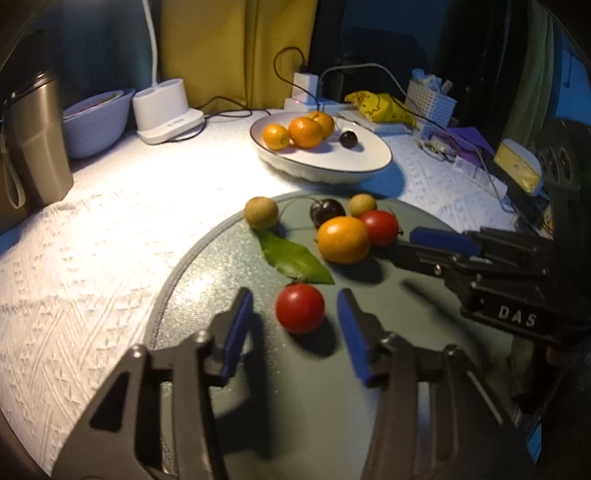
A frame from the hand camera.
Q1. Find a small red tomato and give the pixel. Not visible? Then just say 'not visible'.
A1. [299, 308]

